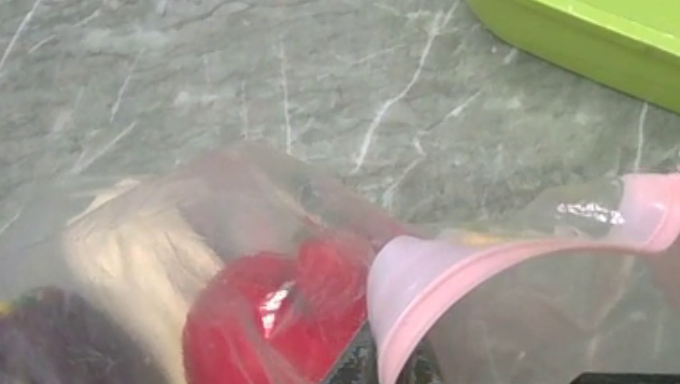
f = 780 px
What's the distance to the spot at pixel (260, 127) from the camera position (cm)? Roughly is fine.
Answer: 43 cm.
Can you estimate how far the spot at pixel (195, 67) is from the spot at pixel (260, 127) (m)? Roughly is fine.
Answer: 0.06 m.
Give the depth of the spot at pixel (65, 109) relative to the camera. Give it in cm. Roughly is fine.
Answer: 45 cm.
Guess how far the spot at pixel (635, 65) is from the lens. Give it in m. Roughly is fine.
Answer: 0.35 m.
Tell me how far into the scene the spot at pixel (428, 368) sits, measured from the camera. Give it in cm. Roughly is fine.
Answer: 11 cm.
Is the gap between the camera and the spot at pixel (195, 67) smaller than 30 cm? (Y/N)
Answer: N.
